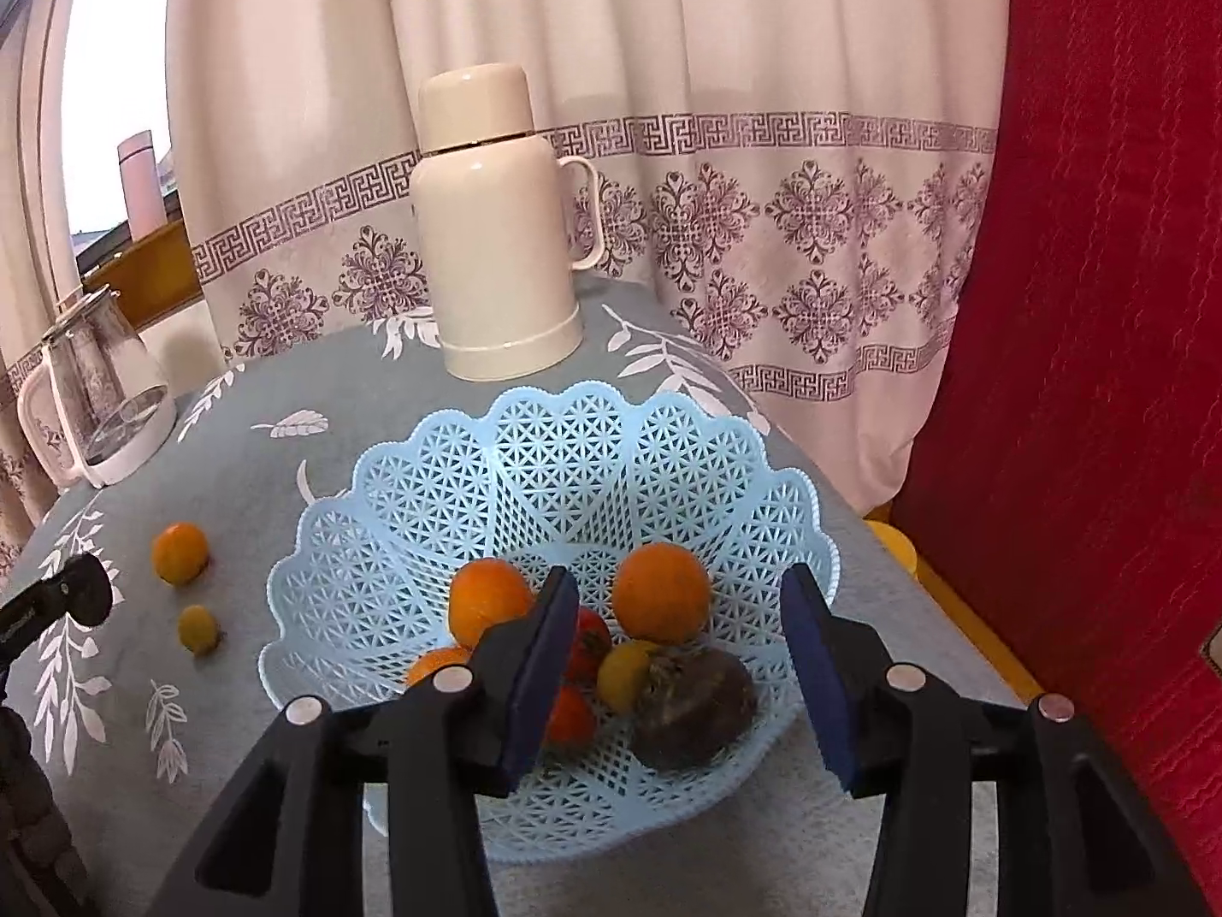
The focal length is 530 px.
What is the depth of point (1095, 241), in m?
0.61
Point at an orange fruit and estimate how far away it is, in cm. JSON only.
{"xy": [663, 587], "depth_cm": 18.1}
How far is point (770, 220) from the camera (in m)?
0.70
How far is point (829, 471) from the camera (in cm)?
95.8
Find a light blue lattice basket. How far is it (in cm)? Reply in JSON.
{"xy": [572, 478], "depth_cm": 25.9}
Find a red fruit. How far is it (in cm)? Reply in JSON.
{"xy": [591, 645], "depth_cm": 17.2}
